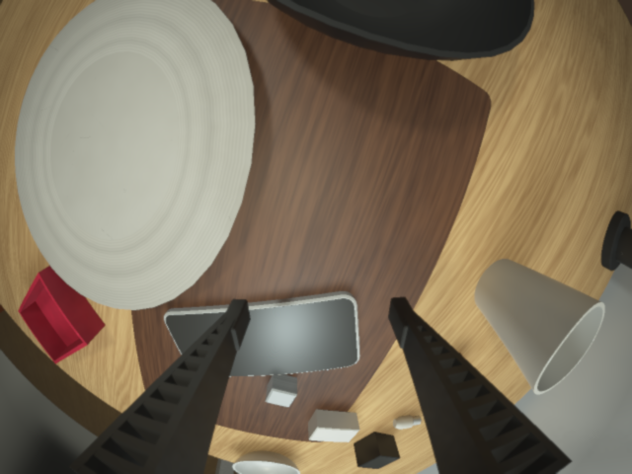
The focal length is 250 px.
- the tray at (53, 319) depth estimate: 18.1 cm
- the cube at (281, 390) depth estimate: 18.6 cm
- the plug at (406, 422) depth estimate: 23.1 cm
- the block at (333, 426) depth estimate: 20.9 cm
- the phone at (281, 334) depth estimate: 18.1 cm
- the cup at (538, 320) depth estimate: 11.0 cm
